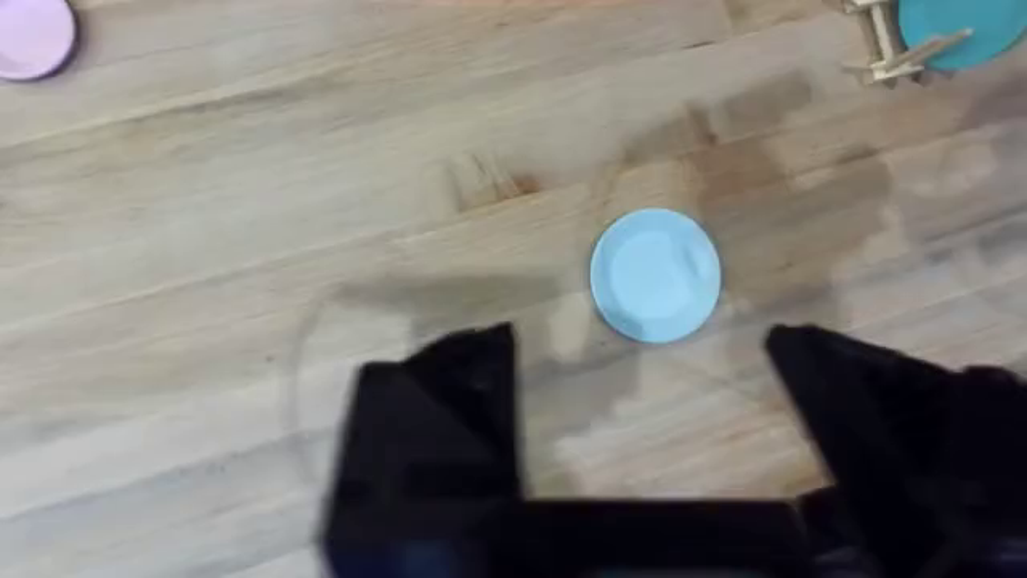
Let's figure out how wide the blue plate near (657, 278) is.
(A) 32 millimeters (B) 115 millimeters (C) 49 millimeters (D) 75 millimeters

B

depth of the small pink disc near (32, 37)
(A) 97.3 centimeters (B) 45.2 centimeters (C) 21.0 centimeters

B

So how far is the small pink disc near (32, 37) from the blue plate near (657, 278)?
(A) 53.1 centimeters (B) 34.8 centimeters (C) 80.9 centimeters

A

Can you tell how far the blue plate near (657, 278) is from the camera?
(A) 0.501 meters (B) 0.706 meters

A

